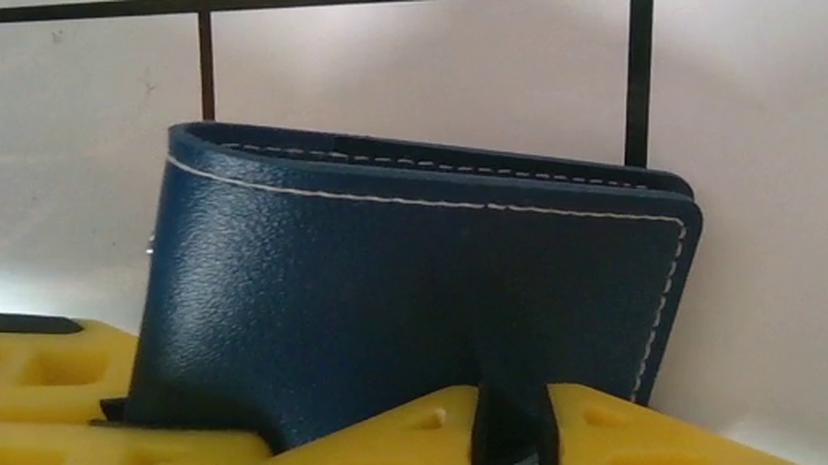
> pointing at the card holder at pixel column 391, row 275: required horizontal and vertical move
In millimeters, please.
left by 16 and up by 26
